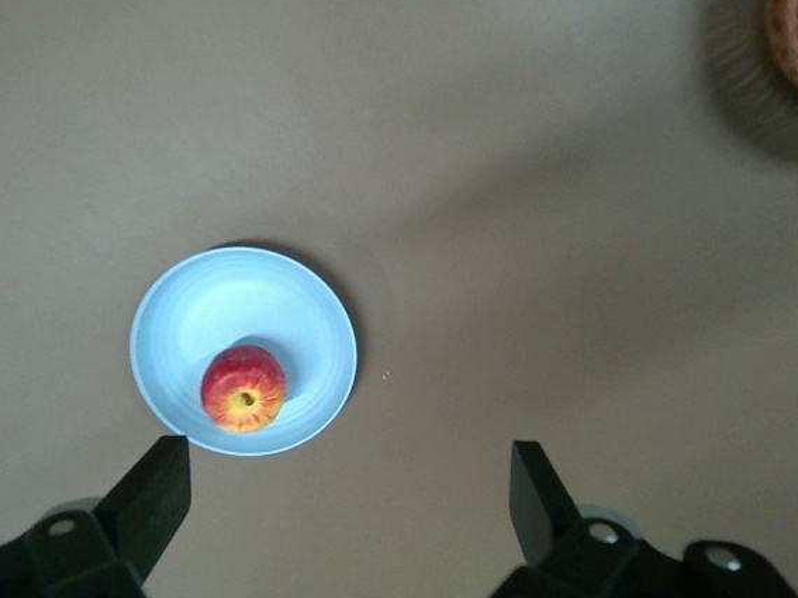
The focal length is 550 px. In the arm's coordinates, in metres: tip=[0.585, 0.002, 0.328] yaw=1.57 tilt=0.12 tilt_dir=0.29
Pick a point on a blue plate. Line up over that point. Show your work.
Blue plate: at (227, 296)
Going straight down, the gripper lands at: (361, 261)
Gap right in the image ≈ -0.121 m
Gap up in the image ≈ -0.027 m
Image right, in the arm's axes = (cos(yaw), sin(yaw)) = (cos(1.57), sin(1.57)) = (0.001, 1.000)
Image up, in the arm's axes = (-sin(yaw), cos(yaw)) = (-1.000, 0.001)
Move = gap right × image right + gap up × image up = -0.121 × (0.001, 1.000) + (-0.027) × (-1.000, 0.001) = (0.027, -0.121) m
Goal = tip + move = (0.585, 0.002) + (0.027, -0.121) = (0.612, -0.119) m
Length of the move = √(0.027² + (-0.121)²) = 0.124 m
Lined up before the move (within 0.02 m)? 0.124 ≥ 0.02, so no
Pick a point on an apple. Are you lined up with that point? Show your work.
Apple: at (245, 383)
Going straight down, the gripper lands at: (361, 261)
Gap right in the image ≈ -0.097 m
Gap up in the image ≈ -0.087 m
Image right, in the arm's axes = (cos(yaw), sin(yaw)) = (cos(1.57), sin(1.57)) = (0.001, 1.000)
Image up, in the arm's axes = (-sin(yaw), cos(yaw)) = (-1.000, 0.001)
Move = gap right × image right + gap up × image up = -0.097 × (0.001, 1.000) + (-0.087) × (-1.000, 0.001) = (0.087, -0.097) m
Goal = tip + move = (0.585, 0.002) + (0.087, -0.097) = (0.672, -0.095) m
Length of the move = √(0.087² + (-0.097)²) = 0.130 m
Lined up (within 0.02 m)? 0.130 ≥ 0.02, so no
